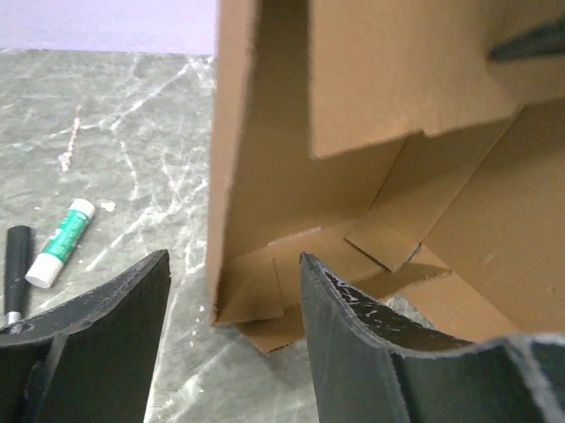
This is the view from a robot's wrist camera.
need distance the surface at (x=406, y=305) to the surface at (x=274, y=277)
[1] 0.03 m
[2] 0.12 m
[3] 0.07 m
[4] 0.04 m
[2]
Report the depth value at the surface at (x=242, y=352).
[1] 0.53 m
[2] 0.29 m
[2]
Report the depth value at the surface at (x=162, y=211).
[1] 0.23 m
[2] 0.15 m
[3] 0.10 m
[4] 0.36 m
[4]
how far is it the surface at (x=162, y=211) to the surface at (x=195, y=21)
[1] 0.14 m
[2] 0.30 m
[2]
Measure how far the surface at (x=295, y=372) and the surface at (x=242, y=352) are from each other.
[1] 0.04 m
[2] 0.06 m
[1]
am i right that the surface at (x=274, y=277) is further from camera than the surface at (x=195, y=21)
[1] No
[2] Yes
[1]
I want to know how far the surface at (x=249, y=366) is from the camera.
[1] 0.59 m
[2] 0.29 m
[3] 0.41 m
[2]
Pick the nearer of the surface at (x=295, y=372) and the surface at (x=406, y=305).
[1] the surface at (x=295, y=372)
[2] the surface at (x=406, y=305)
[1]
